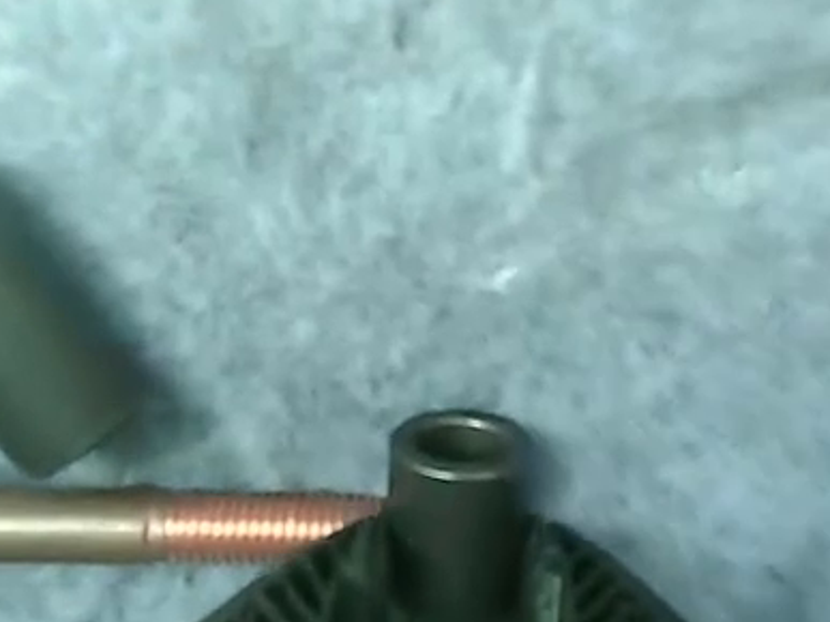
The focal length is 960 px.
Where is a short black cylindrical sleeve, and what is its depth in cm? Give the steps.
Location: (457, 498)
Edges: (389, 558), (530, 558)
Size in pixels = 530 - 389 = 141 px
Real size ≈ 1.7 cm
Depth = focal length * real size / size in pixels = 960 * 1.7 / 141 = 11.6 cm
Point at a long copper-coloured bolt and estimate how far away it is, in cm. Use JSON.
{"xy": [82, 526], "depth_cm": 11.5}
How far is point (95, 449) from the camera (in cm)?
11.6
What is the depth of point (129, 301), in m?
0.108
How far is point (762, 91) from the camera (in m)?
0.098
